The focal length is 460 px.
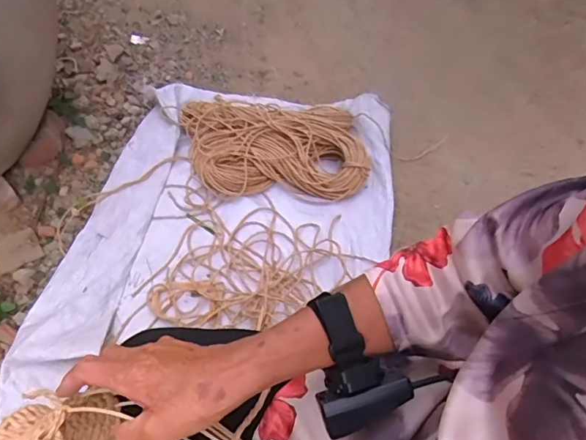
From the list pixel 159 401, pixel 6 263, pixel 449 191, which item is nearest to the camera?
pixel 159 401

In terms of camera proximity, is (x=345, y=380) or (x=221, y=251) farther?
(x=221, y=251)

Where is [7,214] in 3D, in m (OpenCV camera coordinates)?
(-0.691, -0.014, 1.055)

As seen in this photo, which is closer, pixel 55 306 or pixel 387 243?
pixel 55 306

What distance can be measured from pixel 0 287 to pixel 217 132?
2.089 ft

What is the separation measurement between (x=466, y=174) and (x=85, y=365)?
3.712 feet

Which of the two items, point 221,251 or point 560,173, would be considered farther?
point 560,173

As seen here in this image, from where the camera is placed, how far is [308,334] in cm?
34.6

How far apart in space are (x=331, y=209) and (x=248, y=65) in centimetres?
76.1

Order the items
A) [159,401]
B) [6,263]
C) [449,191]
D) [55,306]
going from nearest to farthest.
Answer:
[159,401]
[55,306]
[6,263]
[449,191]

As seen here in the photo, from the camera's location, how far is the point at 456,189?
4.047 feet

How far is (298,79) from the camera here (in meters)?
1.65

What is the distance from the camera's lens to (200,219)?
112.5 cm

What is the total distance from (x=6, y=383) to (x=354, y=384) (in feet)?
2.47

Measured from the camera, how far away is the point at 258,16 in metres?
1.91

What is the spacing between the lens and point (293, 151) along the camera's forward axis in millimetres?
1218

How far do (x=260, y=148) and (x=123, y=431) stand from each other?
37.23 inches

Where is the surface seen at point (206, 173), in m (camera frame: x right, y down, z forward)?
(-0.217, -0.116, 1.122)

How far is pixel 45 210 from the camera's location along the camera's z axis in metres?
1.09

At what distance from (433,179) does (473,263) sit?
3.117 ft

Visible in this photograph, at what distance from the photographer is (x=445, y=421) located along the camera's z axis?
11.80 inches

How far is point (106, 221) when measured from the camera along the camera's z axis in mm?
1053

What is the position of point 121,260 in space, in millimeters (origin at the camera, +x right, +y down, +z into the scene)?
(-384, 91, 999)
